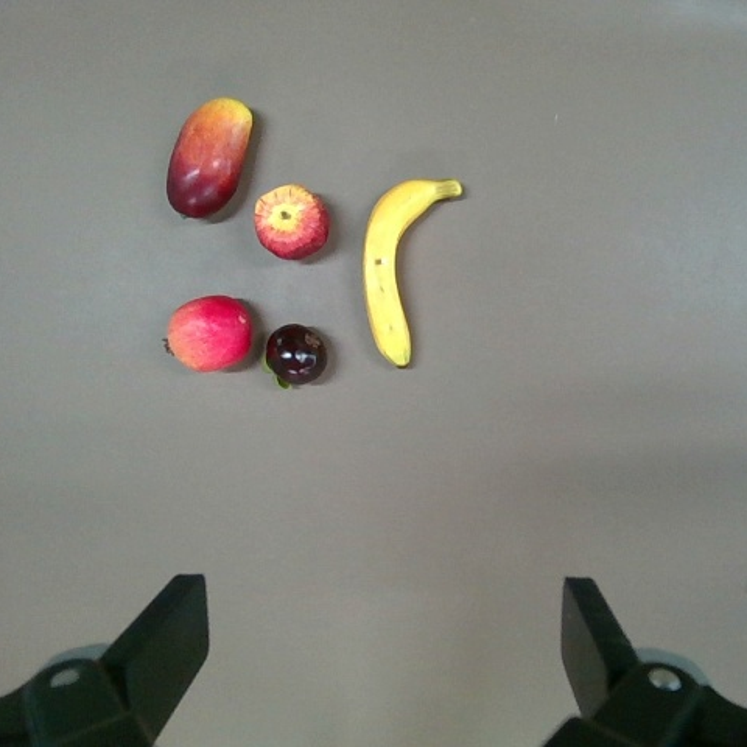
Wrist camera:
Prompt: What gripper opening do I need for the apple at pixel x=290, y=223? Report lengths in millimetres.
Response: 69 mm.

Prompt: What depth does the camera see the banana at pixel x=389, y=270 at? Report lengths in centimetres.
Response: 58.9 cm.

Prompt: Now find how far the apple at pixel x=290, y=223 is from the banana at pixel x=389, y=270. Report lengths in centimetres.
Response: 10.3 cm.

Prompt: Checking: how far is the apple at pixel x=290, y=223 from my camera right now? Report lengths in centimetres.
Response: 55.9 cm.

